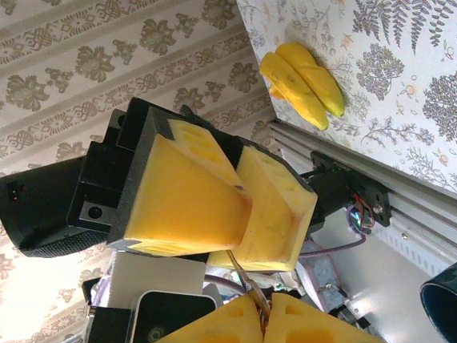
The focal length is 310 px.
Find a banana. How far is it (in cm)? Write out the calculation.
Position in the image: (296, 55)
Edges: (307, 83), (324, 68)
Size in pixels = √((324 − 307)² + (83 − 68)²) = 23 px
Actual size ≈ 3.0 cm
Depth = focal length × actual size ÷ size in pixels = 310 × 3.0 ÷ 23 = 40.4 cm
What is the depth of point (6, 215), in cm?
18.0
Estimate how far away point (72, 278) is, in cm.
75.7
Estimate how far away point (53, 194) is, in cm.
19.1
